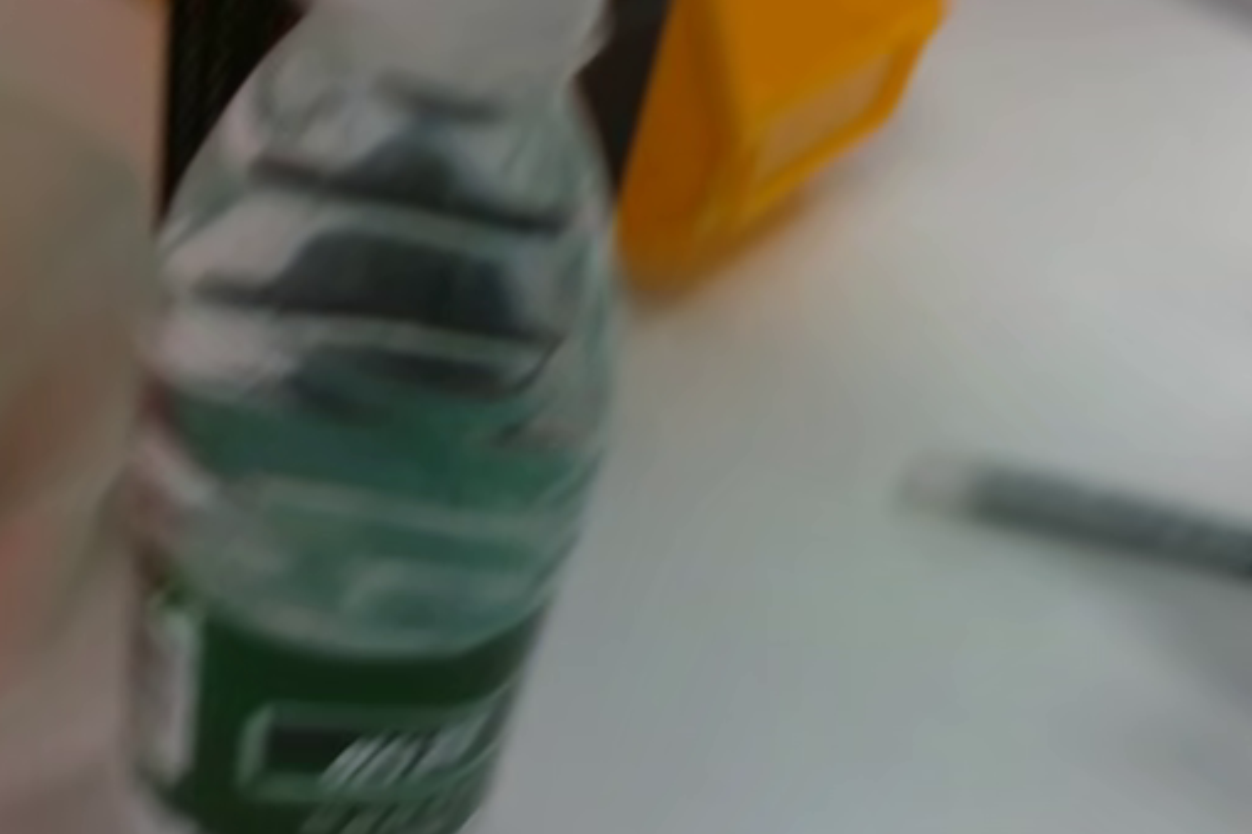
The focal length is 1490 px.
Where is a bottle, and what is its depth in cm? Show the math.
Pixel: (380, 350)
Edges: (143, 427), (588, 484)
Apparent size = √((588 − 143)² + (484 − 427)²) = 449 px
Real size ≈ 5.5 cm
Depth = focal length × real size ÷ apparent size = 1490 × 5.5 ÷ 449 = 18.3 cm
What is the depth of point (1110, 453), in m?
0.433
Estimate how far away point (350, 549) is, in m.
0.186
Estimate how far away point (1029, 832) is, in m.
0.319
